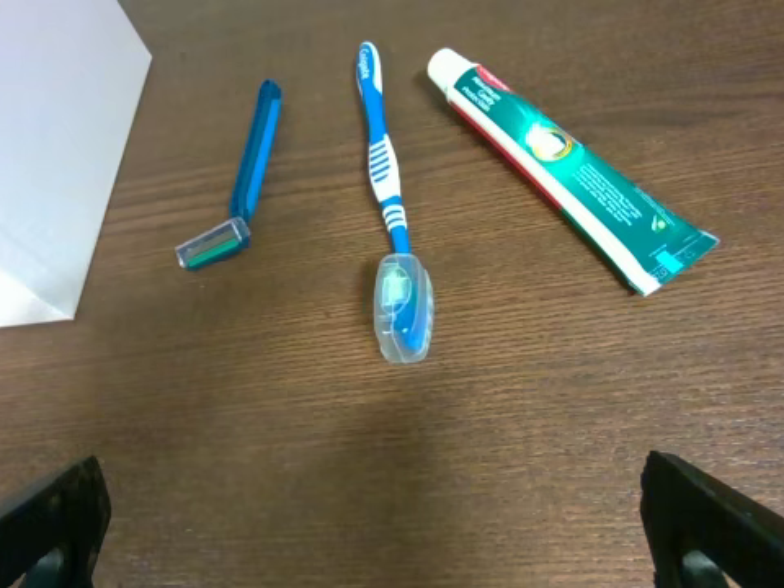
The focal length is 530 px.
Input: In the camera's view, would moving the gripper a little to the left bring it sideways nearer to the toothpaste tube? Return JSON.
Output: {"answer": "no"}
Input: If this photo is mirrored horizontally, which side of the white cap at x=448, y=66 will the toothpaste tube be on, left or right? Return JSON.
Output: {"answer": "left"}
